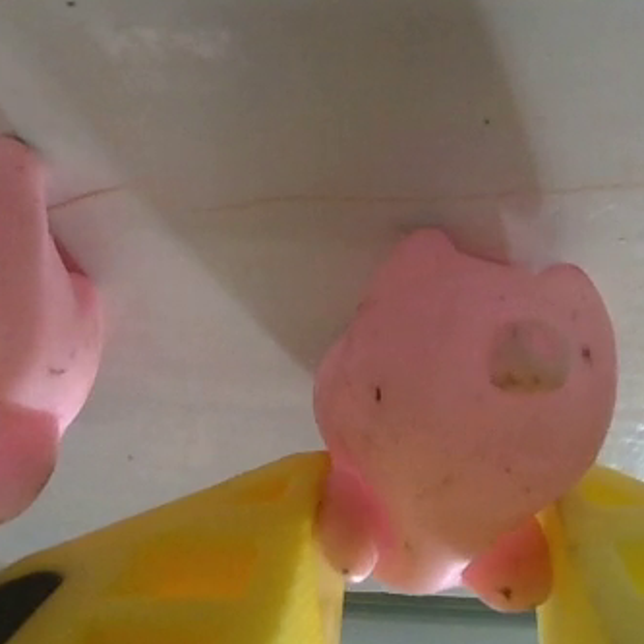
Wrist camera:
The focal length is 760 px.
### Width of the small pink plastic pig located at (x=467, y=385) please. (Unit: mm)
About 28 millimeters across.

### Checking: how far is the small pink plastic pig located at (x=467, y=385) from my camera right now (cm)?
Estimated at 6.8 centimeters.

